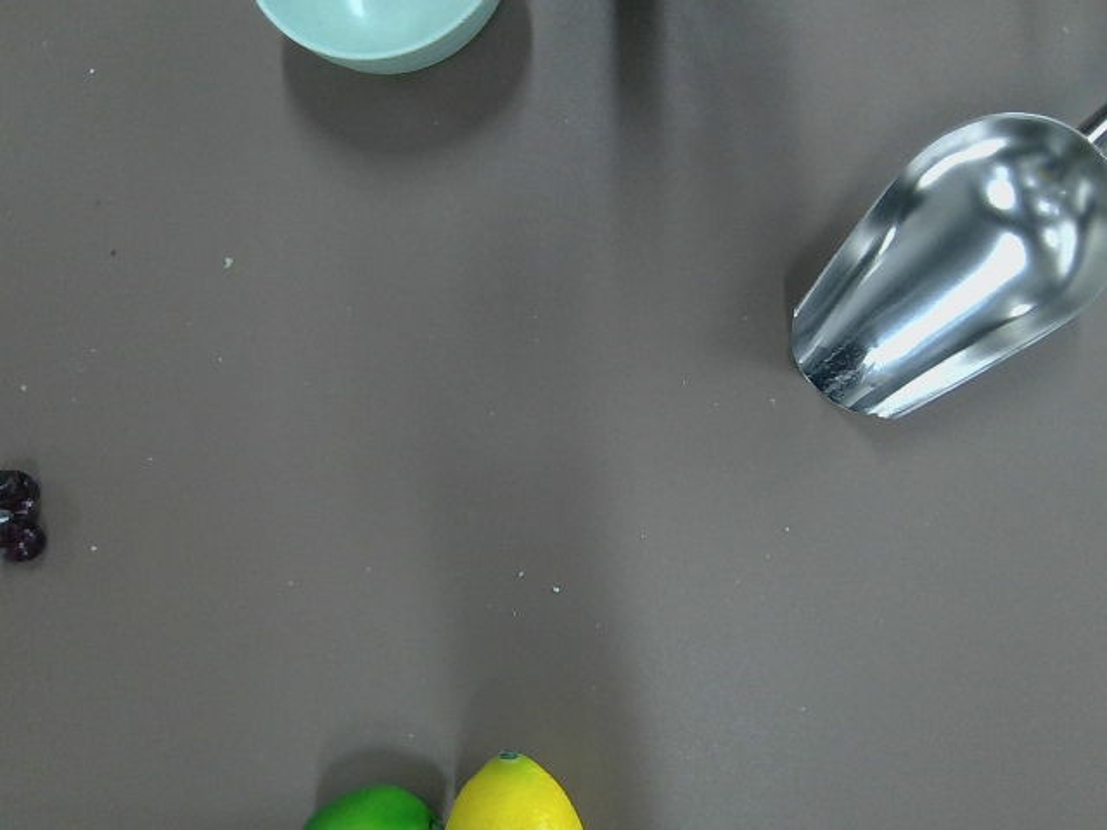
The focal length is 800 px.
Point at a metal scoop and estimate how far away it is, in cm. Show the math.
Pixel: (978, 255)
Edge pixels: (909, 163), (1018, 352)
Size in pixels = √((1018 − 909)² + (352 − 163)²) = 218 px
Real size ≈ 9.8 cm
Depth = focal length × real size ÷ size in pixels = 800 × 9.8 ÷ 218 = 36.0 cm
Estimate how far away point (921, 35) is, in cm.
39.3
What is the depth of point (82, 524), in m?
0.440
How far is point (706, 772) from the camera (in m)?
0.394
